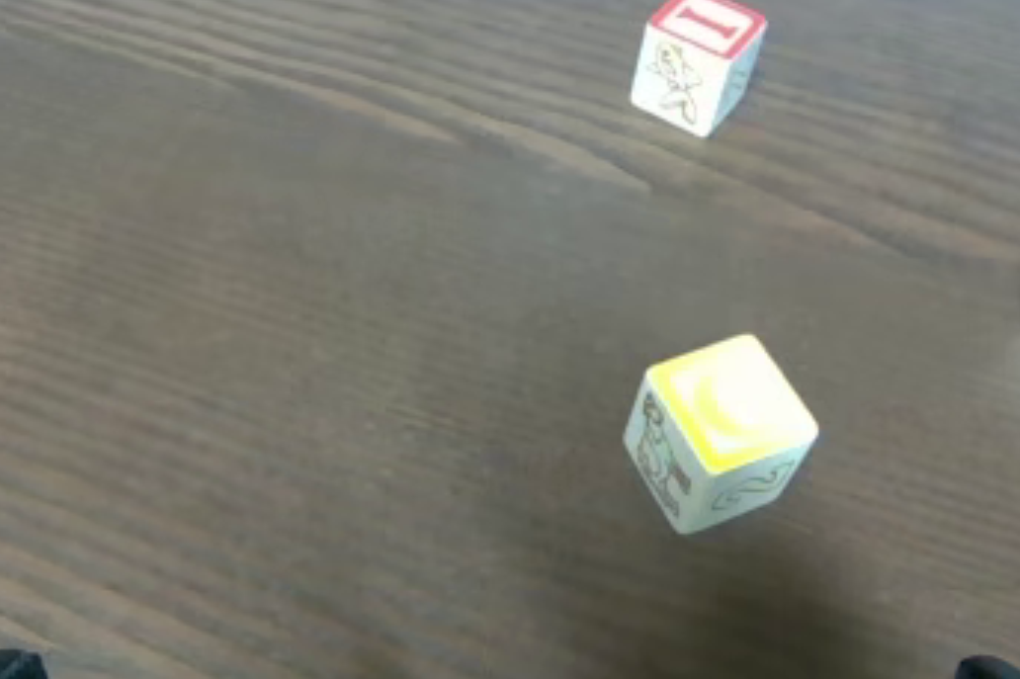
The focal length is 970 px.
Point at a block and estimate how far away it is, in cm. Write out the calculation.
Location: (722, 428)
Opposite edges: (638, 469), (795, 391)
Apparent size = √((795 − 638)² + (469 − 391)²) = 175 px
Physical size ≈ 4.1 cm
Depth = focal length × physical size / apparent size = 970 × 4.1 / 175 = 22.7 cm
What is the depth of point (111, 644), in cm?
20.1
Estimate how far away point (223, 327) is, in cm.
25.3
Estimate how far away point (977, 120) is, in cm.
32.9
